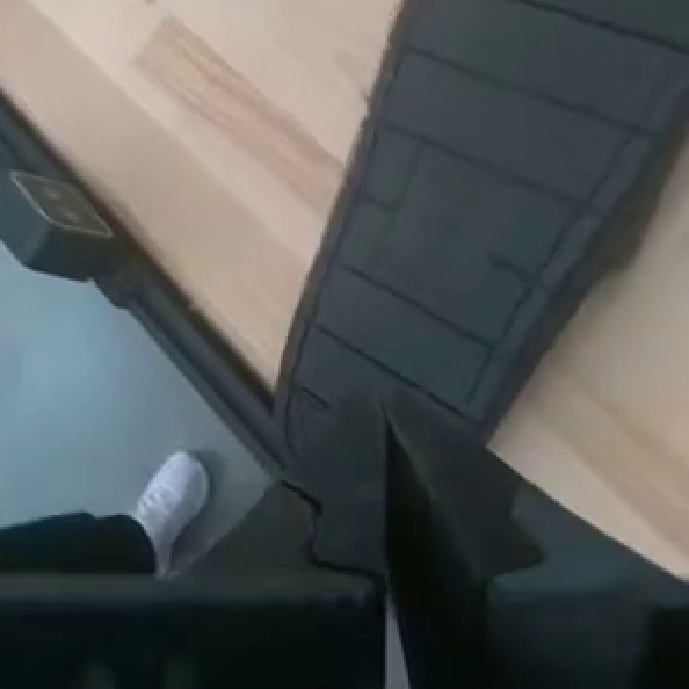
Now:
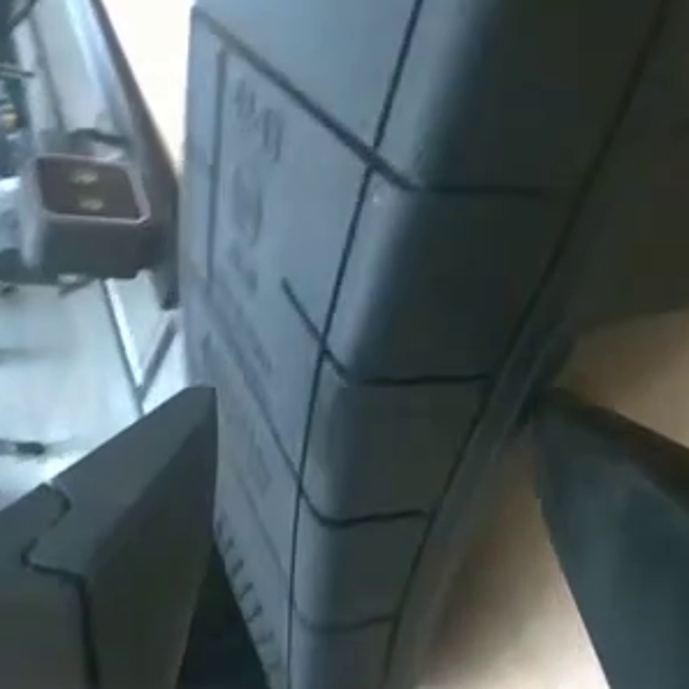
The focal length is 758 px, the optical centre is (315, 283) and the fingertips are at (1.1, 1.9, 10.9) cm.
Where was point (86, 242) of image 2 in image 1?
[74, 247]
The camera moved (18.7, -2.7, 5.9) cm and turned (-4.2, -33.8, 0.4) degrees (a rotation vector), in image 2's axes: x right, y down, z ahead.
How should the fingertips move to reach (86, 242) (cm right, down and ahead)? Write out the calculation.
In image 1: (74, 247)
Lens distortion: small
Corrected for the turn = (74, 247) rotated by (4.2, 33.8, -0.4) degrees = (534, 190)
Parallax in x = 534 − 86 = 448 px
Pixels from centre = 534 − 315 = 219 px
Depth = (focal length × move right − pixels from centre × move ahead) / parallax = (758 × 18.7 − 219 × 5.9) / 448 = (14174.6 − 1292.1) / 448 = 12882.5 / 448 = 28.8 cm
Right of the camera = (x − centre x) × depth / focal length = (86 − 315) × 28.8 / 758 = -8.7 cm
Down from the camera = (y − centre y) × depth / focal length = (242 − 283) × 28.8 / 758 = -1.6 cm
Offset = (right, down, depth) − fingertips = (-8.7, -1.6, 28.8) − (1.1, 1.9, 10.9) = (-9.8, -3.5, 17.9) cm
Between the fingers? no
